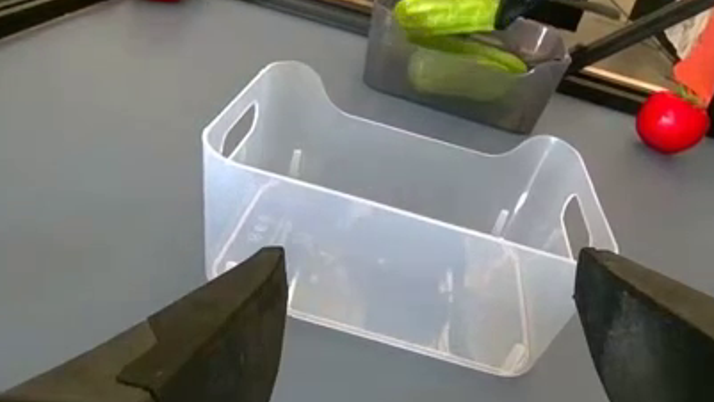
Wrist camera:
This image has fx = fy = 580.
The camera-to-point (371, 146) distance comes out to 39 centimeters.
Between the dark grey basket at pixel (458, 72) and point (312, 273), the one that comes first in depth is point (312, 273).
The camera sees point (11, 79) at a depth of 44 centimeters.
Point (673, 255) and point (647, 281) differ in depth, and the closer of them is point (647, 281).
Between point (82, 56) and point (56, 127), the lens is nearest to point (56, 127).
